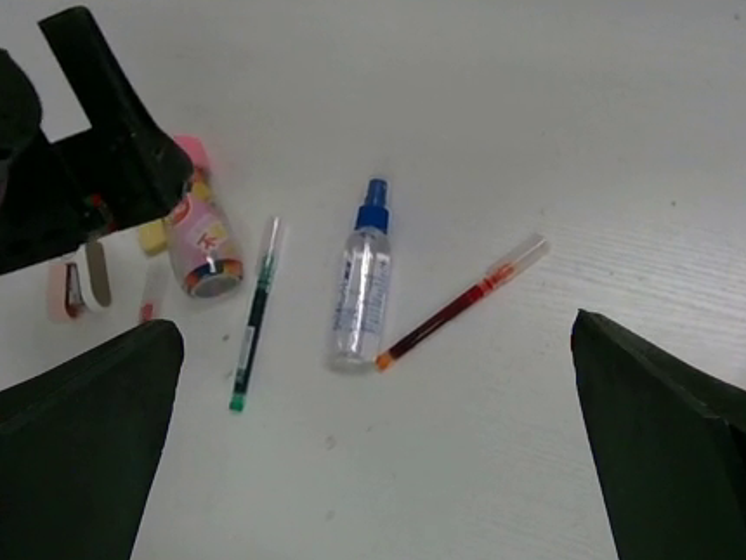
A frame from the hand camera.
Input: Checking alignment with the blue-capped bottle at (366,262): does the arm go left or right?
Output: Left, no doubt.
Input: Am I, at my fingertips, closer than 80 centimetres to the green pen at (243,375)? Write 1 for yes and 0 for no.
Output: 1
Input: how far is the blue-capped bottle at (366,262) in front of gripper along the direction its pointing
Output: Close to 8.2 inches.
